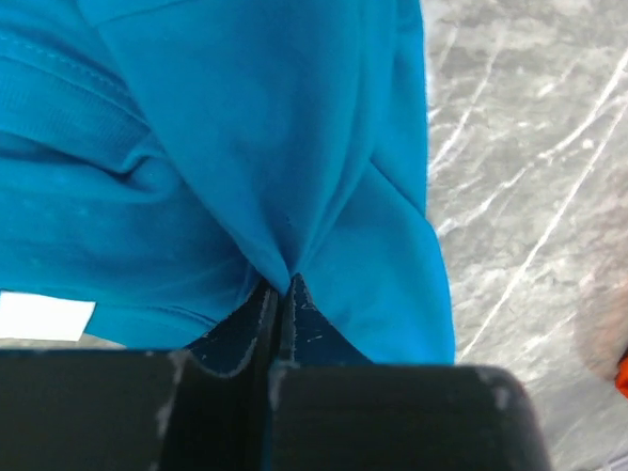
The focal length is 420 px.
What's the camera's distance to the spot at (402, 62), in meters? ~0.146 m.
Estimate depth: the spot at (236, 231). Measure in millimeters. ~136 mm.
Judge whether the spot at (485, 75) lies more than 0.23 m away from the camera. Nope.
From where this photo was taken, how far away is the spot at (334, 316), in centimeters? ~18.9 cm.
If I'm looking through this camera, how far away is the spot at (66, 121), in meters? ~0.114 m.
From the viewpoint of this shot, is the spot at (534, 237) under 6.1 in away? Nope.
